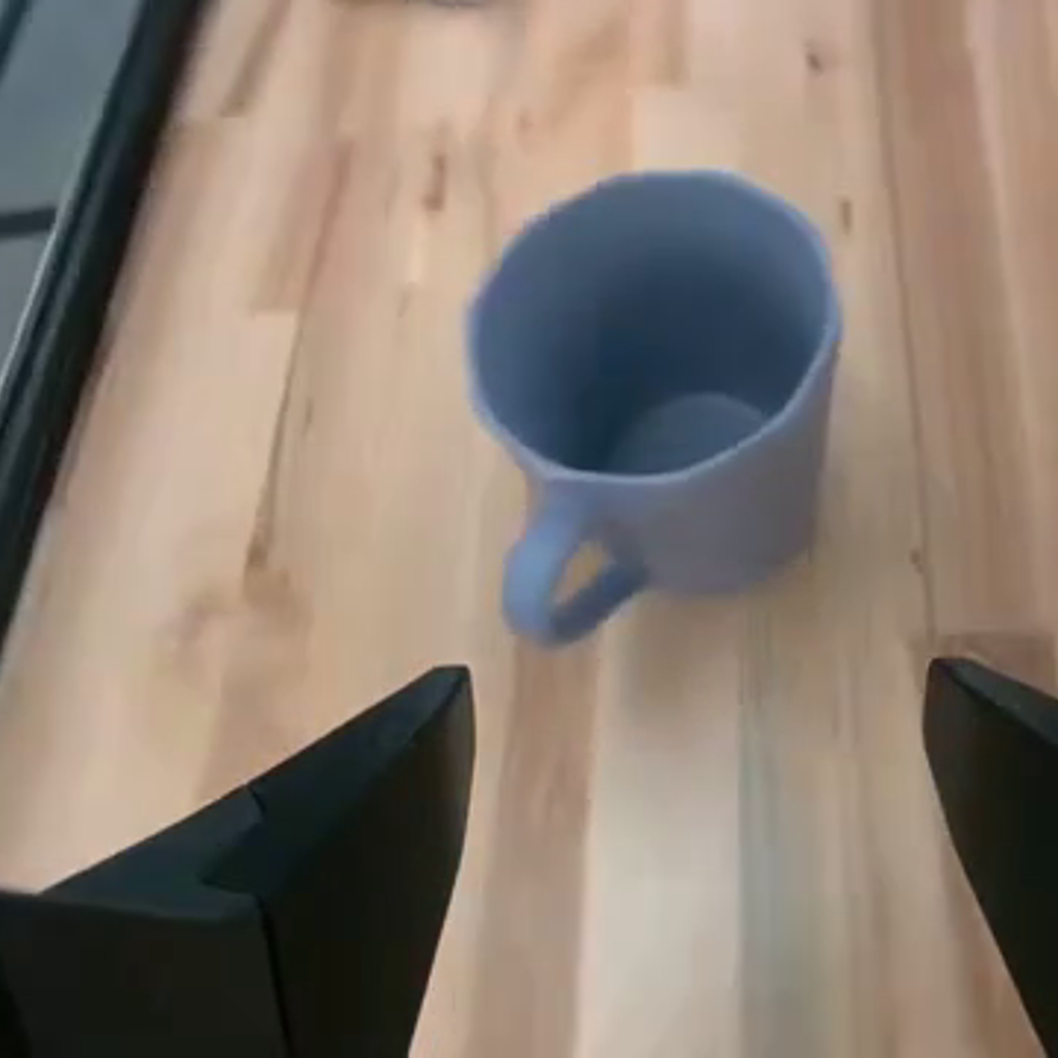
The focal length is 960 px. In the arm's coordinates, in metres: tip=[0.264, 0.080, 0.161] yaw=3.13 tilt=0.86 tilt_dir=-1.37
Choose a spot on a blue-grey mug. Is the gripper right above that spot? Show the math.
Blue-grey mug: pixel (656, 386)
Where the gripper would land: (794, 897)
Gap right in the picture ≈ -0.027 m
Gap up in the picture ≈ 0.149 m
Picture right, in the arm's axes = (cos(yaw), sin(yaw)) = (cos(3.13), sin(3.13)) = (-1.000, 0.012)
Picture up, in the arm's axes = (-sin(yaw), cos(yaw)) = (-0.012, -1.000)
Move = gap right * picture right + gap up * picture up = -0.027 * (-1.000, 0.012) + 0.149 * (-0.012, -1.000) = (0.025, -0.149) m
Target = tip + move = (0.264, 0.080) + (0.025, -0.149) = (0.289, -0.069) m
Distance to move = sqrt(0.025^2 + (-0.149)^2) = 0.151 m
Lined up (within 0.02 m)? 0.151 >= 0.02, so no
